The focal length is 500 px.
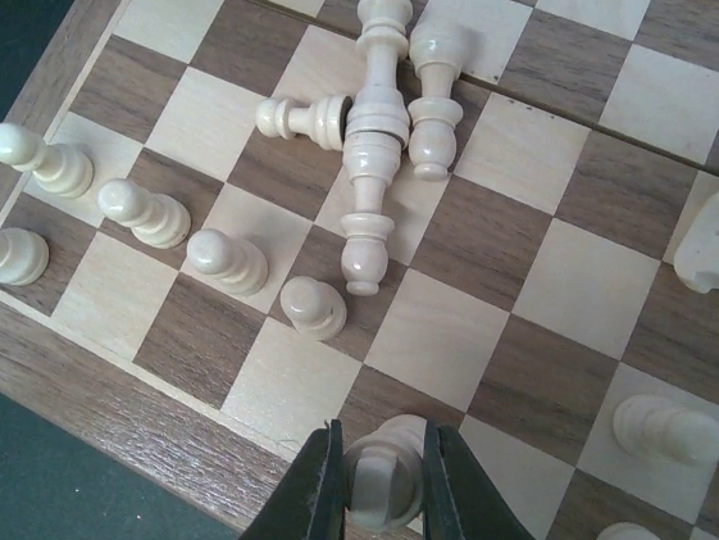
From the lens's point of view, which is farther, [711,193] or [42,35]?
[42,35]

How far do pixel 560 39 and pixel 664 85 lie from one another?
1.27 inches

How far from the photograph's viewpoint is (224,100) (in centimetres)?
15.8

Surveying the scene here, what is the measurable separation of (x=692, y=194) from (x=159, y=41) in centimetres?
16.8

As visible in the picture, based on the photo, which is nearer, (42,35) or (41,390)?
(41,390)

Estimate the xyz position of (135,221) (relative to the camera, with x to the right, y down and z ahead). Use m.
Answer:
(-0.058, -0.013, 0.131)

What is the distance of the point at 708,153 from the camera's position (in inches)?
5.36

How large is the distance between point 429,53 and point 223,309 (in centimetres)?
9.2

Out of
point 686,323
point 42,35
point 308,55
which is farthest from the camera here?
point 42,35

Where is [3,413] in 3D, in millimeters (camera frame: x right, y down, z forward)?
(-123, 49, 172)

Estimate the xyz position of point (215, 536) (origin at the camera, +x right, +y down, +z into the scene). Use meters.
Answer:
(-0.045, 0.084, 0.156)

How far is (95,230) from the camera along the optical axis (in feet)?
0.51

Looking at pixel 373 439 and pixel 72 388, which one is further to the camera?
pixel 72 388

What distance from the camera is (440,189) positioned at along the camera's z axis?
5.67 inches

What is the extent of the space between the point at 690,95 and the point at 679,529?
11.6cm

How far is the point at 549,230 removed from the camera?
13.8 cm

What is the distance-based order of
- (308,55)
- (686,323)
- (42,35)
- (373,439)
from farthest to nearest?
(42,35) → (308,55) → (686,323) → (373,439)

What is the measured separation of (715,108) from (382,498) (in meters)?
0.14

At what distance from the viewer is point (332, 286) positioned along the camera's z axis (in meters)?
0.14

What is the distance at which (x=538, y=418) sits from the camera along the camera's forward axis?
12.9cm

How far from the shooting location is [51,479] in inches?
6.51

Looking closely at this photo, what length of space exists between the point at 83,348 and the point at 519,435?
127mm

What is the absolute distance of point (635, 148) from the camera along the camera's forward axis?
0.14 m
